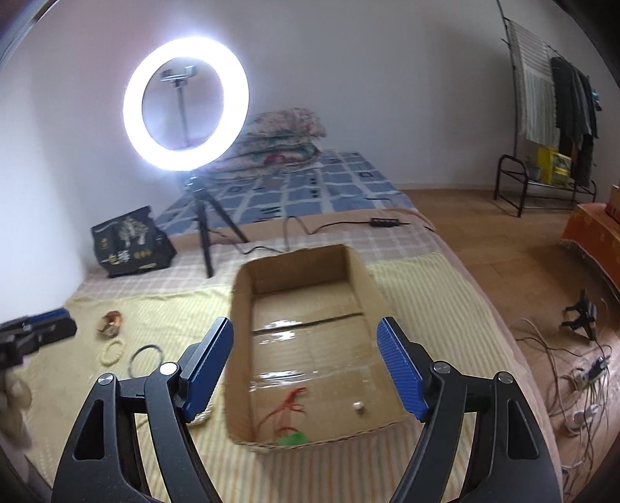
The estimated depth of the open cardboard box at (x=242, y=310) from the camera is 309 mm.
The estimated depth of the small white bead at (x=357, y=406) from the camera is 204 mm.
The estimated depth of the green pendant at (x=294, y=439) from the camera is 181 mm.
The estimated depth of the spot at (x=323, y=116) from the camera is 1381 mm.
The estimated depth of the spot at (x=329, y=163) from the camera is 1221 mm.
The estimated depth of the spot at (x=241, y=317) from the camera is 297 mm.
